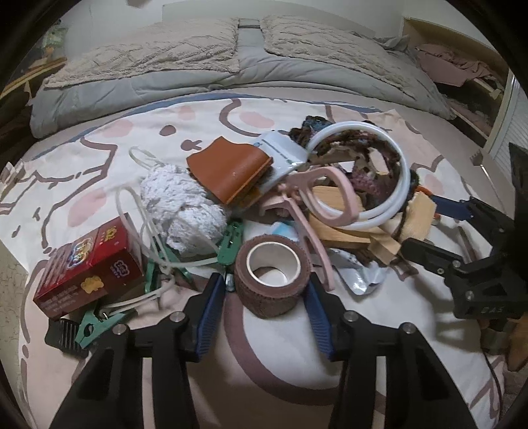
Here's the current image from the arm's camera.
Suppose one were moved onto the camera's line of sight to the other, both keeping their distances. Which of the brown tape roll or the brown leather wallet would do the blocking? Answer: The brown tape roll
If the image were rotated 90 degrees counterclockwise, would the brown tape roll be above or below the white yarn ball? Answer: Above
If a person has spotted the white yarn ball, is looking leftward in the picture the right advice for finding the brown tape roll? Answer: No
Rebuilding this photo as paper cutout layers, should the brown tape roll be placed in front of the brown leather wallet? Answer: Yes
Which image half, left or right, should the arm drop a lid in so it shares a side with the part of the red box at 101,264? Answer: Left
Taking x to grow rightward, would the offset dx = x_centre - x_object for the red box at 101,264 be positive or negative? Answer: Positive
